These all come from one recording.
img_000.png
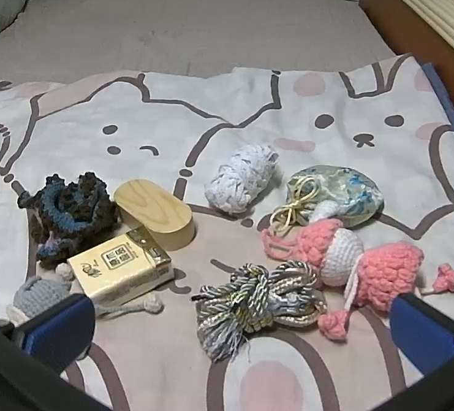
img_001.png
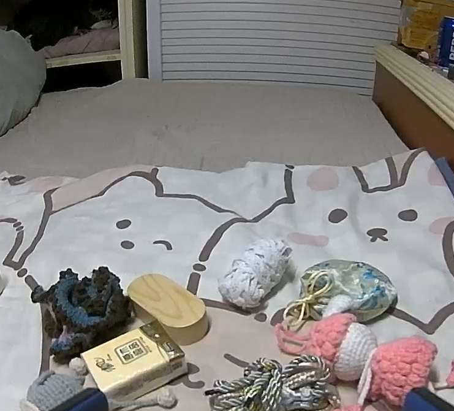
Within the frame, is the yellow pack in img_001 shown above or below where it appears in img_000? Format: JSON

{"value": "below"}

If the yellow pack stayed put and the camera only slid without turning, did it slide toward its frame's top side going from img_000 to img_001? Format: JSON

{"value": "yes"}

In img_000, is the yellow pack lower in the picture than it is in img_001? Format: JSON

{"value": "no"}

